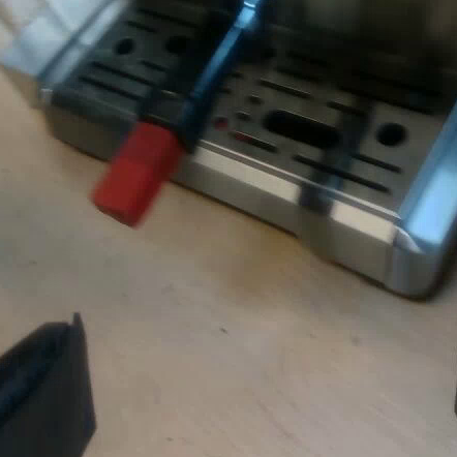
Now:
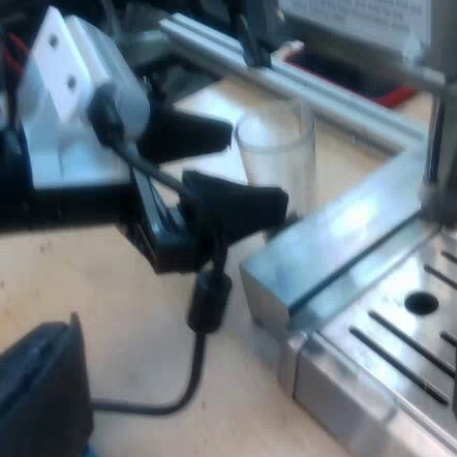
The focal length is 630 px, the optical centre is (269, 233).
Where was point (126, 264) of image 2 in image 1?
out of view
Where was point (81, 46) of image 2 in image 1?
out of view
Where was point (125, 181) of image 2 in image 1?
out of view
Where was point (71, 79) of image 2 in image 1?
out of view
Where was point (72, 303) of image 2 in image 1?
out of view
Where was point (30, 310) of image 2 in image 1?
out of view
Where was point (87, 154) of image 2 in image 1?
out of view
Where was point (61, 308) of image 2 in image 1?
out of view
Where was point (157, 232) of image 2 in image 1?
out of view
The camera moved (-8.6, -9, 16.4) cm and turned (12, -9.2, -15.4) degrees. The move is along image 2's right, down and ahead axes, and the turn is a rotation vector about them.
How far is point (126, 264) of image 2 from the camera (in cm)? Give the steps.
In image 1: out of view, so can't triangulate
Estimated depth ≈ 49.2 cm
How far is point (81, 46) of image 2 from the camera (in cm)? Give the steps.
In image 1: out of view, so can't triangulate
Estimated depth ≈ 29.1 cm
